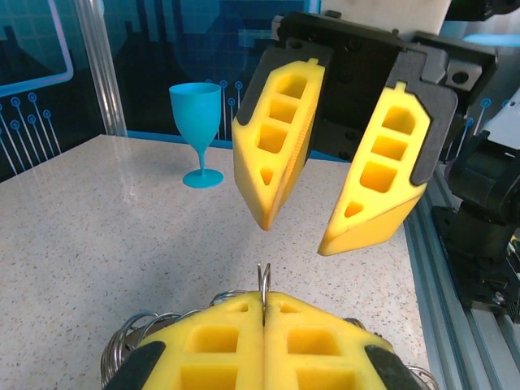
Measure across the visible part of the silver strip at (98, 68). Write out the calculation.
Physical size ≈ 5.2 cm
Opposite edges: (91, 70), (113, 65)
Size in the image = sqrt((113 - 91)^2 + (70 - 65)^2) = 23 px
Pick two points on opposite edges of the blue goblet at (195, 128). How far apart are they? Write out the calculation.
Physical size ≈ 18.2 cm
Opposite edges: (195, 83), (197, 187)
Size in the image = sqrt((197 - 195)^2 + (187 - 83)^2) = 104 px
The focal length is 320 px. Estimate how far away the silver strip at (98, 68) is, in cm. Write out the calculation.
Distance from the camera = focal length * physical size / size in the image = 320 * 5.2 / 23 = 72.3 cm
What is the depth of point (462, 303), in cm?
34.5
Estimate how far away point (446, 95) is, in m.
0.113
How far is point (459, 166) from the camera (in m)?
0.361
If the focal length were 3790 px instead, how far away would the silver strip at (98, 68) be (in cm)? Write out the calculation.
Distance from the camera = focal length * physical size / size in the image = 3790 * 5.2 / 23 = 856.9 cm
